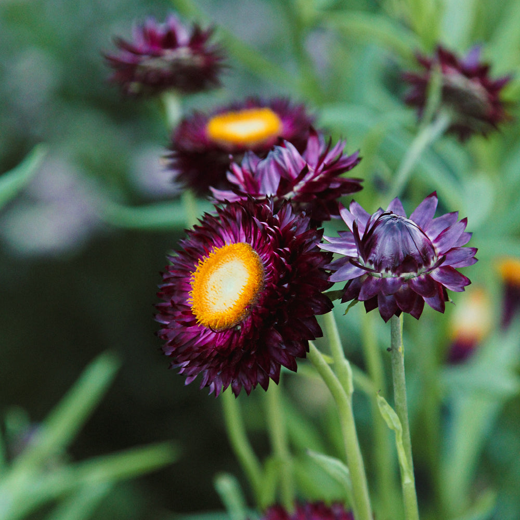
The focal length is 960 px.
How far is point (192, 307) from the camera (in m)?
0.23
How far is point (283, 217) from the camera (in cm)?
21.5
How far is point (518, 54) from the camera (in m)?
0.43
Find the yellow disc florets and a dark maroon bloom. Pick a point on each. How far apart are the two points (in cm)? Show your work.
Yellow disc florets: at (225, 285), depth ≈ 22.5 cm
Dark maroon bloom: at (243, 296), depth ≈ 22.1 cm
Gap in the image plane ≈ 0.5 cm
Depth gap = 22.5 - 22.1 = 0.4 cm
Total distance = √(gap in the image plane² + depth gap²) = √(0.5² + 0.4²) = 0.6 cm
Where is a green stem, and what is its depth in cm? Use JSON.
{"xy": [280, 445], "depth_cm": 32.7}
